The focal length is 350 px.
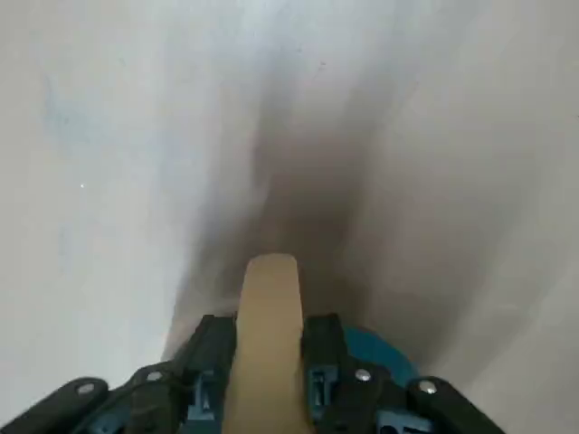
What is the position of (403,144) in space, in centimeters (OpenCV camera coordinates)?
(6.7, -4.6, 21.1)

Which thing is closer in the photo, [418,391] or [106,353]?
[418,391]

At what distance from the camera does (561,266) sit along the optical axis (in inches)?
10.09

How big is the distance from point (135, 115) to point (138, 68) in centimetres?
2.5

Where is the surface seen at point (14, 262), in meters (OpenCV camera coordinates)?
(-0.185, 0.028, 0.231)

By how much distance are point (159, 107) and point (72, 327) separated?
0.18 meters

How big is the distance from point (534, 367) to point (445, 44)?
280 mm

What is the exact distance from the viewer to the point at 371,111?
0.20 meters

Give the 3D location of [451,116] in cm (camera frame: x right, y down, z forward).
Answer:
(9.4, -6.2, 20.5)

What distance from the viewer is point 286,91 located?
195 mm

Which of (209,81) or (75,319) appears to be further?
(75,319)

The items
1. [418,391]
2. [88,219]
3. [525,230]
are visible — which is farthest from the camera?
[525,230]

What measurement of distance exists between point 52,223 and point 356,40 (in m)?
0.21

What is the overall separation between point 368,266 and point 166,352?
0.17 meters

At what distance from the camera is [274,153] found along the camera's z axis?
0.21 metres

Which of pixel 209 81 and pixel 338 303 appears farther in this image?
pixel 338 303

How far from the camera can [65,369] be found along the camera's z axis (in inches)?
10.75

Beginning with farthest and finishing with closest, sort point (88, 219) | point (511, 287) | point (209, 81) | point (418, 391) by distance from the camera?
point (511, 287)
point (88, 219)
point (209, 81)
point (418, 391)

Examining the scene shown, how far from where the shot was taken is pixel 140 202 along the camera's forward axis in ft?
0.71

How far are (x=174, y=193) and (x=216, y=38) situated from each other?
0.09m

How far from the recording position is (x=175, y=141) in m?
0.20

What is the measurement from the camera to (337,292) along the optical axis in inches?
10.07

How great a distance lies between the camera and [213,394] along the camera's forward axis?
0.334 ft
